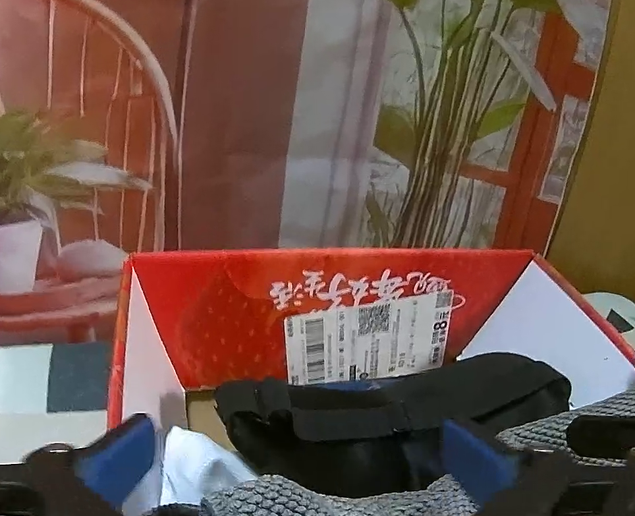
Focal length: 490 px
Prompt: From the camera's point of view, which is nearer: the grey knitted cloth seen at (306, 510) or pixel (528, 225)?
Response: the grey knitted cloth seen at (306, 510)

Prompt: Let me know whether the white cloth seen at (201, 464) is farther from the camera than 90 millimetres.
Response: yes

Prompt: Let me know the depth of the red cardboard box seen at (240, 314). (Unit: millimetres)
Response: 325 millimetres

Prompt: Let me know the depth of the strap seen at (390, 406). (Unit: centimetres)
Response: 28.4 centimetres

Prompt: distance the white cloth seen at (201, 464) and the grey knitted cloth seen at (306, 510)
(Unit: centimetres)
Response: 8.7 centimetres

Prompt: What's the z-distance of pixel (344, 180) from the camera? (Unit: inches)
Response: 21.1 inches

